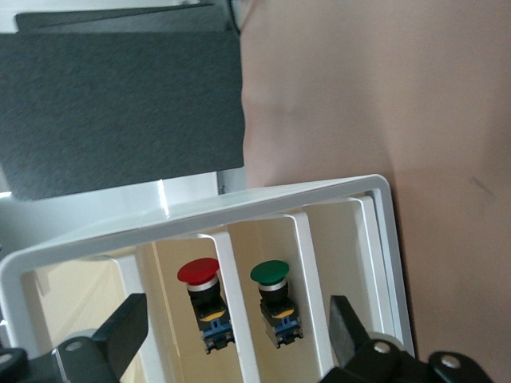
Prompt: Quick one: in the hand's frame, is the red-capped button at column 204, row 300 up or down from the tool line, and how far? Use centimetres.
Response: For the arm to point straight at the red-capped button at column 204, row 300, its up/down shift in the gripper frame is 4.0 cm down.

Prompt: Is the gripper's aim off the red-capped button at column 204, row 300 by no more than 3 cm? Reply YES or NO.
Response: NO

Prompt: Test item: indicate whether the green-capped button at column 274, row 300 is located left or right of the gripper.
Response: The answer is right.

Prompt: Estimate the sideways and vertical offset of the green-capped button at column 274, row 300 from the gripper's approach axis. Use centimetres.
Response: Move the gripper 2.6 cm right and 5.2 cm down.

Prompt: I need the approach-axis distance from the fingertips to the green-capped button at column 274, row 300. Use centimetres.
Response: Roughly 13.2 cm ahead of the tips.

